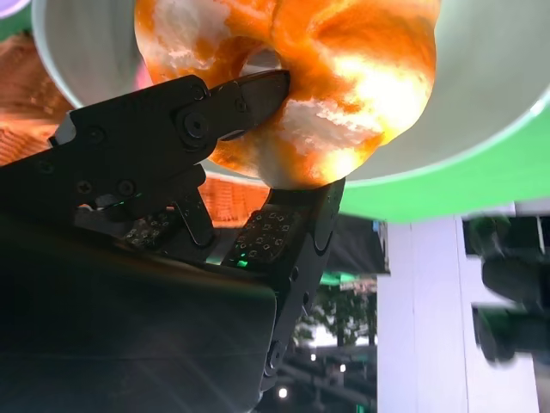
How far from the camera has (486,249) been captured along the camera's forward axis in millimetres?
220

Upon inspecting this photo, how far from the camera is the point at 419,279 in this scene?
7.552ft

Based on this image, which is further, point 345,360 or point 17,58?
point 345,360

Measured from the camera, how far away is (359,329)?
4.374m

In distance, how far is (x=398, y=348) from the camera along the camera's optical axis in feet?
7.960

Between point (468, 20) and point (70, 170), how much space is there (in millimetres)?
192

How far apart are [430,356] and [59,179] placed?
2572mm

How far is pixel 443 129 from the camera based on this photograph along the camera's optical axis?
0.189 metres

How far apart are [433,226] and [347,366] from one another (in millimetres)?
2993

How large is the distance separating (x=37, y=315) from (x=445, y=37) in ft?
0.699

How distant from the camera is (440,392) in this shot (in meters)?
2.106

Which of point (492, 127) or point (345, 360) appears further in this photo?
point (345, 360)

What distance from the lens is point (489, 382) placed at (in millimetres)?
1848

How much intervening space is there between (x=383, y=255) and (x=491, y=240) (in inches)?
37.34

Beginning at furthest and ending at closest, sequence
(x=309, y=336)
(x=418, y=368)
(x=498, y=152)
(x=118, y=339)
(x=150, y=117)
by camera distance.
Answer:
(x=309, y=336)
(x=418, y=368)
(x=498, y=152)
(x=150, y=117)
(x=118, y=339)

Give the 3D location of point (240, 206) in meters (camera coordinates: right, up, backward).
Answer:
(-0.049, 0.000, -0.435)

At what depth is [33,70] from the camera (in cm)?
21.8

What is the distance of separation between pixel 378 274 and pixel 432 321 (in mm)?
1377

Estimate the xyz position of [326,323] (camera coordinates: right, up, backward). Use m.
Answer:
(0.608, -1.482, -4.219)

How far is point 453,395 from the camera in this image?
2.029 m

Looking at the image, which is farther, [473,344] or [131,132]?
[473,344]

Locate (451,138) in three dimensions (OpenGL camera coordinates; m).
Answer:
(0.096, 0.037, -0.184)

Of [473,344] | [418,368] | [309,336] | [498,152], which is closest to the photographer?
[498,152]
